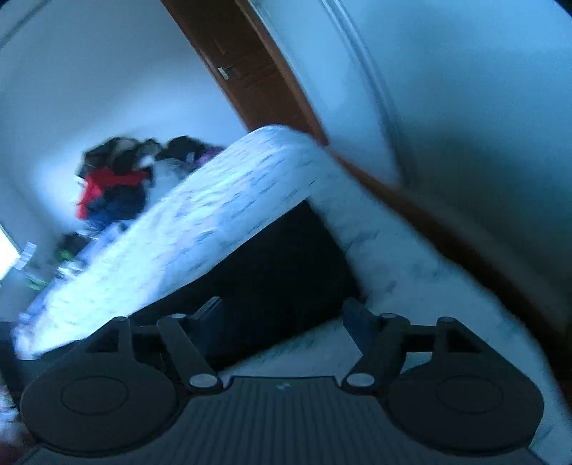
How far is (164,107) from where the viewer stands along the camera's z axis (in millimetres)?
2082

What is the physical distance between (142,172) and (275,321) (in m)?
2.22

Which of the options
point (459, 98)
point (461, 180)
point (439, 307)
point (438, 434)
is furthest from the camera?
point (461, 180)

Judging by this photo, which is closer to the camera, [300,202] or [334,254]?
[334,254]

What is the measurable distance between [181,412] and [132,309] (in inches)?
16.45

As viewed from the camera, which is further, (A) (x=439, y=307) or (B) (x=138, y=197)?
(B) (x=138, y=197)

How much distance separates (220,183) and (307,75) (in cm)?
88.5

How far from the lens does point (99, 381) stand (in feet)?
0.15

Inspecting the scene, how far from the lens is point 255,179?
46.8 centimetres

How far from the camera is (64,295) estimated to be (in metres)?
0.83

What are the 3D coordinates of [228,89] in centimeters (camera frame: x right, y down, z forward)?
(-52.1, -138.5, 209.8)

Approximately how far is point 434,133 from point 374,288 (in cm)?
56.2

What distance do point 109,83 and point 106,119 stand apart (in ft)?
1.23

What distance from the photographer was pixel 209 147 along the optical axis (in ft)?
7.33

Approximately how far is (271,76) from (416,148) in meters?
1.96

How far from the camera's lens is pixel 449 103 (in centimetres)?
42.3

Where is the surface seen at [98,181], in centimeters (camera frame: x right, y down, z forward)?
(-147.2, -46.9, 167.2)

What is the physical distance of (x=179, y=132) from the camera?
2238 millimetres

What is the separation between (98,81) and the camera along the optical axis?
1746 millimetres

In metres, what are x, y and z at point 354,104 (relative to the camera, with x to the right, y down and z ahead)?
(0.254, -0.509, 0.873)

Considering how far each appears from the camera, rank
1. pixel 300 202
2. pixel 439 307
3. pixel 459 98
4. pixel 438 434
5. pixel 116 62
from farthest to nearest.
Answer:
pixel 116 62, pixel 459 98, pixel 300 202, pixel 439 307, pixel 438 434

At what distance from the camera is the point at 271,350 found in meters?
0.19

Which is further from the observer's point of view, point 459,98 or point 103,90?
point 103,90
